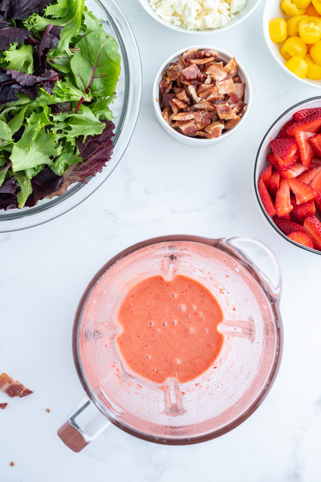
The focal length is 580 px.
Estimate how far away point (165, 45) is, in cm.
54.1
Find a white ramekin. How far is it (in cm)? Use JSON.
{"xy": [187, 138], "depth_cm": 51.1}
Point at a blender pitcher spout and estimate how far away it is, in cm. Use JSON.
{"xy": [256, 262], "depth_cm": 47.4}
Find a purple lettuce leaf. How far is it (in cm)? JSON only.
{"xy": [89, 157], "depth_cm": 47.6}
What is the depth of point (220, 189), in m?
0.547
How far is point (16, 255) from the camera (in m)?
0.545
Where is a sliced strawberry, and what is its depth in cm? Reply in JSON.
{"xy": [283, 198], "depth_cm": 52.2}
